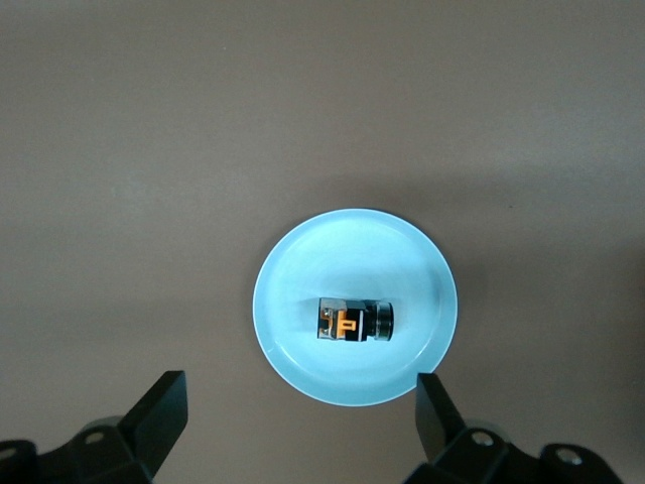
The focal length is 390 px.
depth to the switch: 33.7 centimeters
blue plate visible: Yes
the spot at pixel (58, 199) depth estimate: 36.5 centimeters
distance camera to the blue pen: Not in this picture
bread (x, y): No bread in view
